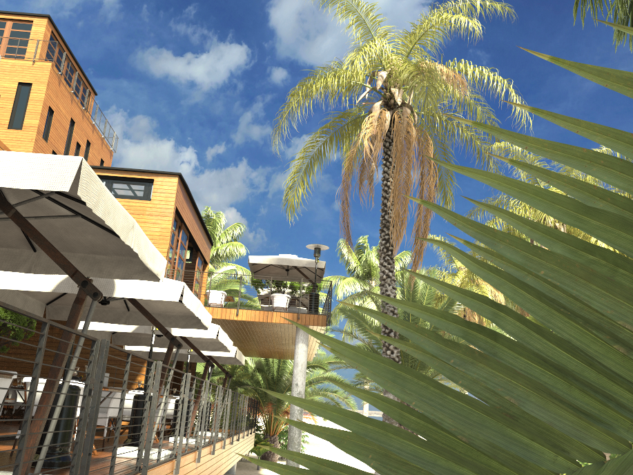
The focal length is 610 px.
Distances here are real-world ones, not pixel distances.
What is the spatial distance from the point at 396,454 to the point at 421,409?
5 cm

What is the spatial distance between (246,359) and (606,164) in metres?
31.0

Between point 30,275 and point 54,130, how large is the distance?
24547 mm

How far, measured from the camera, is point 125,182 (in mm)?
18018

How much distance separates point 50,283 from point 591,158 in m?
6.88

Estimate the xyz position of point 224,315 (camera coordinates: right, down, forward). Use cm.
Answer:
(-256, 217, 1713)

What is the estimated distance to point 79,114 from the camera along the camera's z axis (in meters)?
31.5

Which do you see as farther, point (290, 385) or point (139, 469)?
point (290, 385)

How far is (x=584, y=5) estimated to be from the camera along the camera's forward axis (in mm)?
8655

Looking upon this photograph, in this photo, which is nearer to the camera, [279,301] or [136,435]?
[136,435]

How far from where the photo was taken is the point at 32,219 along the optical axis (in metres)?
5.21

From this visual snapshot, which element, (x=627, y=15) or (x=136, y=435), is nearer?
(x=136, y=435)

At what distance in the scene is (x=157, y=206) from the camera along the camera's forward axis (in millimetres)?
17662

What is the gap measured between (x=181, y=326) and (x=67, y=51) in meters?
28.5

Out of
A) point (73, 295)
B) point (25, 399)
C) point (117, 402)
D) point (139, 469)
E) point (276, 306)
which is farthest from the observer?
point (276, 306)

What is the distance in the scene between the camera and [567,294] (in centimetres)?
42

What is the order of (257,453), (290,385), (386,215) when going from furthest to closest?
1. (290,385)
2. (257,453)
3. (386,215)

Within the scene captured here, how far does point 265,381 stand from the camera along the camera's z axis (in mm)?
30403

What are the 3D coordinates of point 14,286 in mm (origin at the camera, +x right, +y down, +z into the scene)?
(-3198, 523, 6520)

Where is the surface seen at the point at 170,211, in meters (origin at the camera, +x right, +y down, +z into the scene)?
(-4.19, -0.75, 17.63)

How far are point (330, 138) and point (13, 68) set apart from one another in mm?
18167

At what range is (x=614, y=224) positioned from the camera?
0.36 meters

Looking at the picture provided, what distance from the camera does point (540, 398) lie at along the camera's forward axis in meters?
0.41
